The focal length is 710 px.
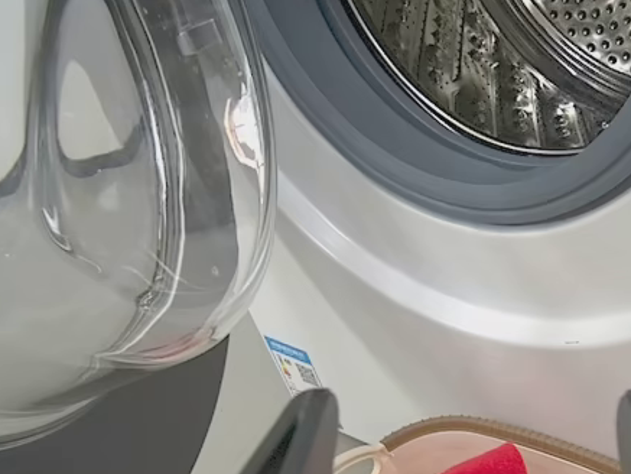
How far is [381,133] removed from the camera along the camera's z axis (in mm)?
512

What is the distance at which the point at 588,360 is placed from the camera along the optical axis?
425 mm

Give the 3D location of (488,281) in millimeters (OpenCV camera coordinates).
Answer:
(121, 30, 481)

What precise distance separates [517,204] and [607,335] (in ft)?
0.322

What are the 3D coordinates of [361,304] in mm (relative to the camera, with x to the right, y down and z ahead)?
(39, 55, 581)

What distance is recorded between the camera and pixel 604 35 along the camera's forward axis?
65.2 centimetres

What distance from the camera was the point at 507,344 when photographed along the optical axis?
1.561 feet

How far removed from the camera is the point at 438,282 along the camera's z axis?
52.2 centimetres

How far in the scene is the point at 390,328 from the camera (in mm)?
572

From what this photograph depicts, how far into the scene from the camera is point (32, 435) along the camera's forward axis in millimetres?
332

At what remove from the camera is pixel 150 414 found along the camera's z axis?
0.405 m

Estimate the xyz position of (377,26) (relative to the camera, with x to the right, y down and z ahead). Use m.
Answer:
(0.052, -0.167, 0.576)

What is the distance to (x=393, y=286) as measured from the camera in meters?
0.547

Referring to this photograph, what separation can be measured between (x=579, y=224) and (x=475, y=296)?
0.117 meters
